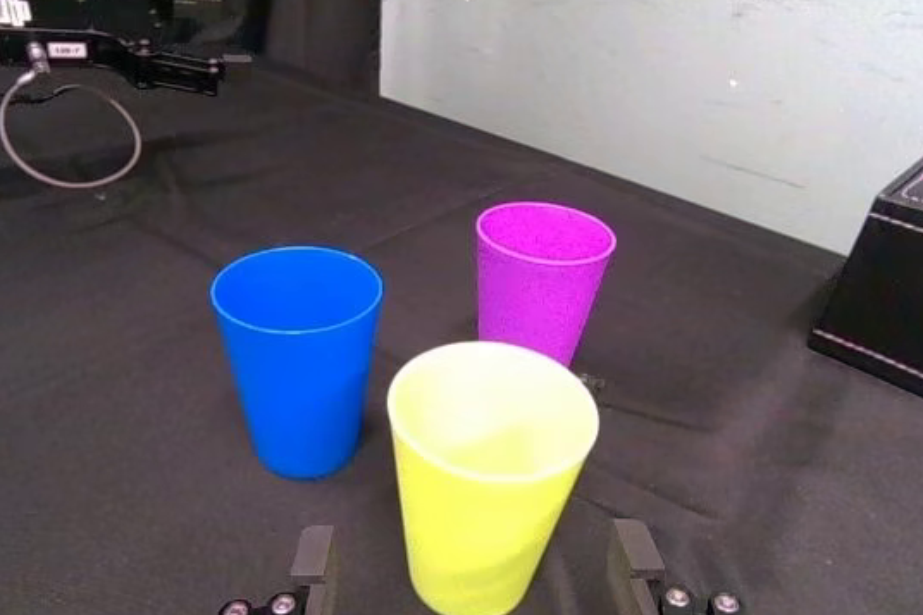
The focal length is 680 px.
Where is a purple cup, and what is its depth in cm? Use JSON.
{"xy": [563, 248], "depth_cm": 34.0}
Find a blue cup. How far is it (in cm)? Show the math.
Pixel: (298, 309)
Opposite edges: (284, 247), (345, 462)
Apparent size = sqrt((345 - 284)**2 + (462 - 247)**2) = 223 px
Actual size ~ 9.3 cm
Depth = focal length * actual size / apparent size = 680 * 9.3 / 223 = 28.4 cm
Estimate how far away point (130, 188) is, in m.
0.51
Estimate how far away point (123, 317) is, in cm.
37.2
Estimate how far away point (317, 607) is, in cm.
15.4
